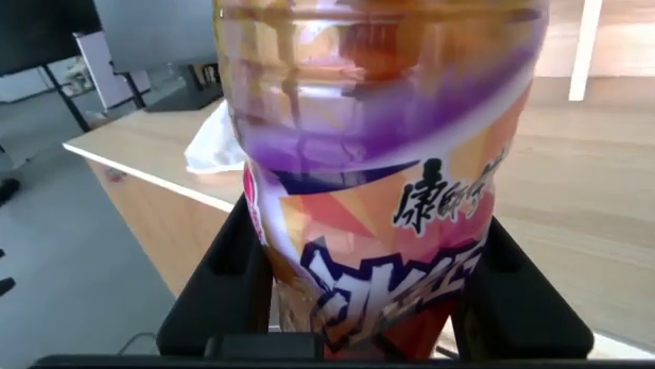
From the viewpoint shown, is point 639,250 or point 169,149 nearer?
point 639,250

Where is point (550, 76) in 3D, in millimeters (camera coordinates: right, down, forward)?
(382, -186, 587)

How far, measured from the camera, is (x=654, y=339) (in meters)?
0.22

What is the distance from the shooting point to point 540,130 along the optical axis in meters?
0.44

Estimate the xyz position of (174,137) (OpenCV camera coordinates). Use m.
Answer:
(-0.343, -0.105, 0.778)

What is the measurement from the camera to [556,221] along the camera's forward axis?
1.030ft

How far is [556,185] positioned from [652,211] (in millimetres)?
75

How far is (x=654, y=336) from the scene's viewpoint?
0.22 m

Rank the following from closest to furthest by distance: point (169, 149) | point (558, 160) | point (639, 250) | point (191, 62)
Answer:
point (639, 250) < point (558, 160) < point (169, 149) < point (191, 62)

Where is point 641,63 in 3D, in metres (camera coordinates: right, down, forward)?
(0.462, -0.178, 0.503)

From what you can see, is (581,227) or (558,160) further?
(558,160)

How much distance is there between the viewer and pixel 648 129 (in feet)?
1.28

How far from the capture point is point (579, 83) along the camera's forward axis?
1.519 ft

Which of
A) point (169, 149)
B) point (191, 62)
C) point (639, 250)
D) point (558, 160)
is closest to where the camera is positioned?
point (639, 250)

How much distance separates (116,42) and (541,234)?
51.81 inches

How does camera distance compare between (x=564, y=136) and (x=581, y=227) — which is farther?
(x=564, y=136)

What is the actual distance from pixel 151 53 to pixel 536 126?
107.5 cm

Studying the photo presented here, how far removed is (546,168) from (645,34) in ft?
1.00

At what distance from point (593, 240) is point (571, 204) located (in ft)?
0.16

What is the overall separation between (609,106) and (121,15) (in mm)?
1259

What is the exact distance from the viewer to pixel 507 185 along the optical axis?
14.50 inches

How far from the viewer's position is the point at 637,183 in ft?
1.07

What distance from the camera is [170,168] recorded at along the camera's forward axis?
2.079ft
